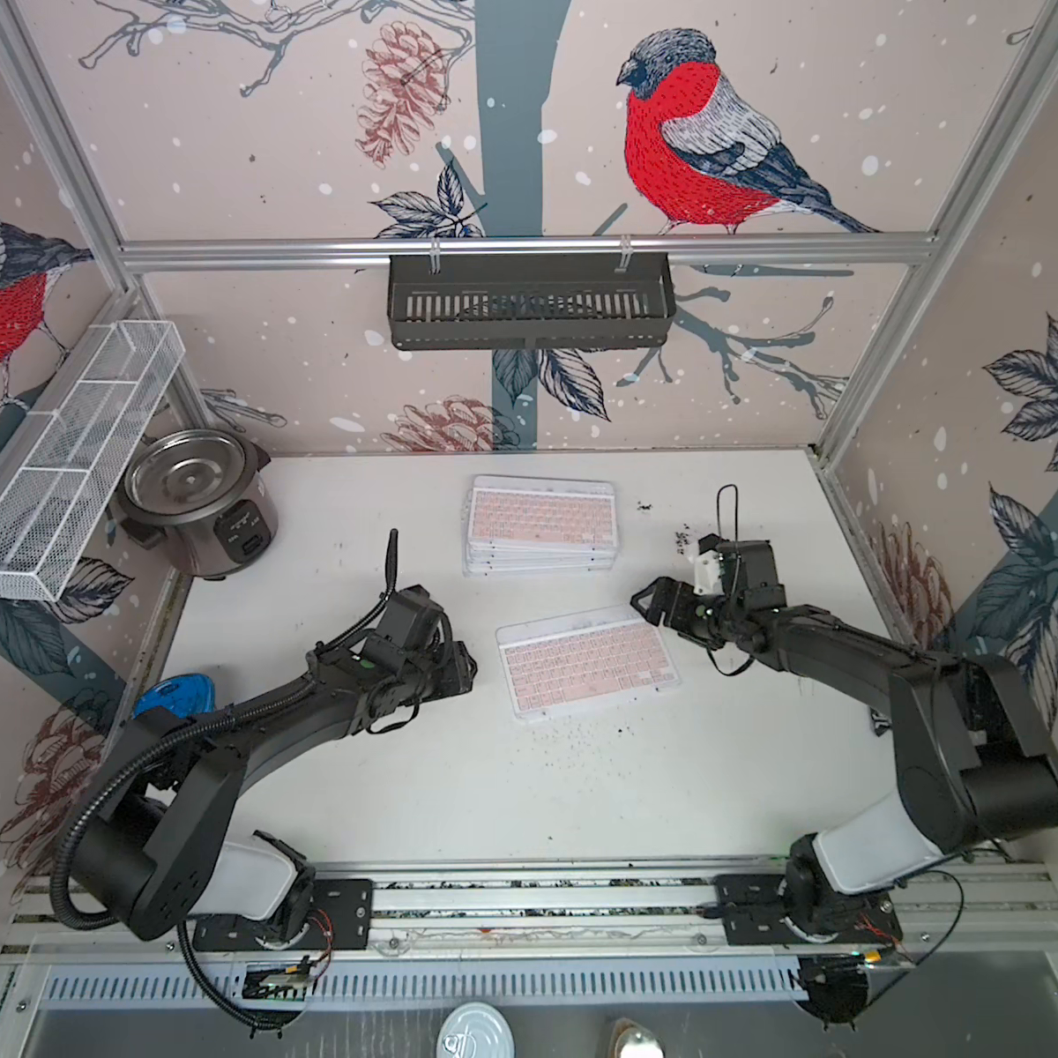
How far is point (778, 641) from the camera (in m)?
0.672
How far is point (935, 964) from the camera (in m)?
0.707
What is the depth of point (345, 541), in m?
1.095
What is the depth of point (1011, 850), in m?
0.833
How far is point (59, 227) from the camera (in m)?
0.889
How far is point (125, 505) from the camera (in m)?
0.943
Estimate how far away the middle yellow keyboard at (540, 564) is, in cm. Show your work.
Physical span ~ 24.8 cm
Opposite edges: (464, 569), (615, 560)
Span in pixels = sqrt((615 - 464)**2 + (569 - 560)**2) = 151 px
Focal length ~ 640 px
Depth = focal length * physical span / span in pixels = 640 * 24.8 / 151 = 105.1 cm
